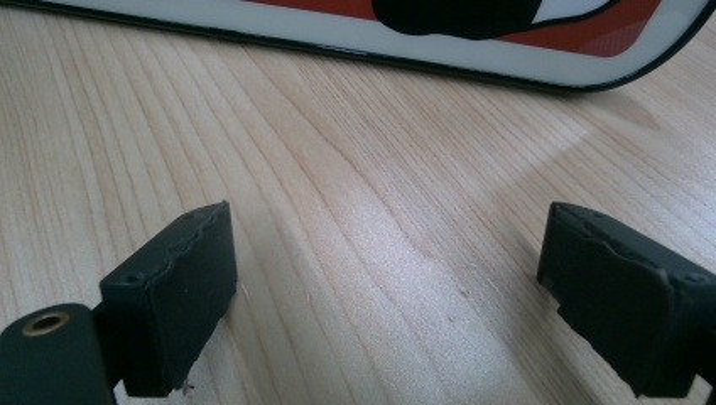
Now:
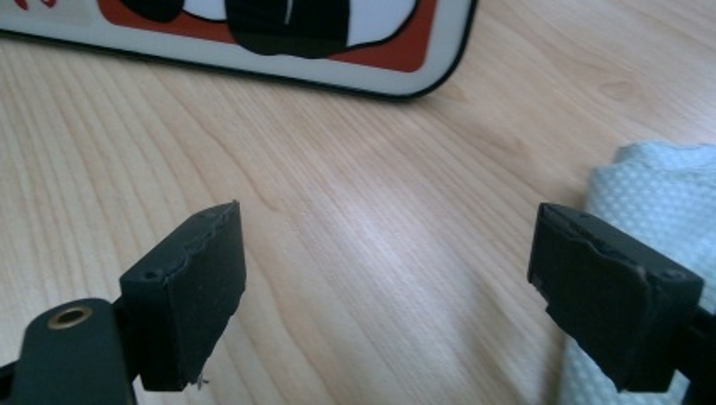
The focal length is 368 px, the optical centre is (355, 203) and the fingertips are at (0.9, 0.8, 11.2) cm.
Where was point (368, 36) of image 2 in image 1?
[565, 10]
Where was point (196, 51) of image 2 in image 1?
[317, 29]
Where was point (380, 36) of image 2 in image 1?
[582, 10]
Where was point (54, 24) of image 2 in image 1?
out of view
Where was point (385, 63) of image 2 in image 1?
[577, 45]
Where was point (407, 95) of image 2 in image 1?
[591, 88]
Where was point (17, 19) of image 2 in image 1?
out of view
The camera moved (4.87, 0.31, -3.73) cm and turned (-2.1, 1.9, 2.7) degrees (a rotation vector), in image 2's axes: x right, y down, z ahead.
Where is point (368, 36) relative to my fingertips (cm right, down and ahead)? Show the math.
Match in image 1: (565, 10)
Lens distortion: small
Corrected for the turn = (565, 10) rotated by (2.1, -1.9, -2.7) degrees = (544, -13)
Shift in x = 544 - 368 = 176 px
Pixels from centre = 544 - 355 = 189 px
Depth = (focal length × move right - pixels from centre × move ahead) / shift = (368 × 4.87 - 189 × (-3.73)) / 176 = (1792.16 - (-704.97)) / 176 = 2497.13 / 176 = 14.2 cm
Right of the camera = (x - centre x) × depth / focal length = (368 - 355) × 14.2 / 368 = 0.5 cm
Down from the camera = (y - centre y) × depth / focal length = (36 - 203) × 14.2 / 368 = -6.4 cm
Offset = (right, down, depth) - fingertips = (0.5, -6.4, 14.2) - (0.9, 0.8, 11.2) = (-0.4, -7.2, 3.0) cm
Between the fingers? no
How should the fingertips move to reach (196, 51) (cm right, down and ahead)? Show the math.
Match in image 1: (317, 29)
Lens distortion: small
Corrected for the turn = (317, 29) rotated by (2.1, -1.9, -2.7) degrees = (295, 14)
Shift in x = 295 - 196 = 99 px
Pixels from centre = 295 - 355 = -60 px
Depth = (focal length × move right - pixels from centre × move ahead) / shift = (368 × 4.87 - (-60) × (-3.73)) / 99 = (1792.16 - 223.8) / 99 = 1568.36 / 99 = 15.8 cm
Right of the camera = (x - centre x) × depth / focal length = (196 - 355) × 15.8 / 368 = -6.8 cm
Down from the camera = (y - centre y) × depth / focal length = (51 - 203) × 15.8 / 368 = -6.5 cm
Offset = (right, down, depth) - fingertips = (-6.8, -6.5, 15.8) - (0.9, 0.8, 11.2) = (-7.7, -7.3, 4.6) cm
Between the fingers? no
